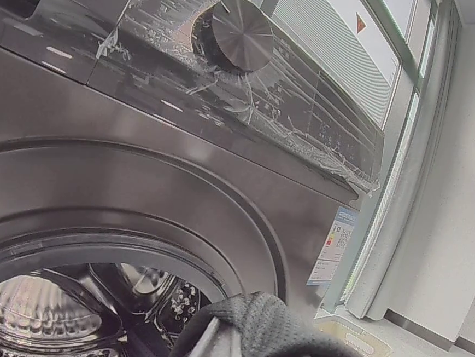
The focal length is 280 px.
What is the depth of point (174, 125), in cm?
19.8
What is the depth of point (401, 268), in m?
2.019
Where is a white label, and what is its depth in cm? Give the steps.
Position in the image: (343, 225)
Opposite edges: (317, 285), (350, 209)
Size in pixels = sqrt((350 - 317)**2 + (285 - 209)**2) = 83 px
True size ~ 11.3 cm
Depth = focal length * true size / size in pixels = 280 * 11.3 / 83 = 38.1 cm
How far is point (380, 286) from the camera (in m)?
1.929
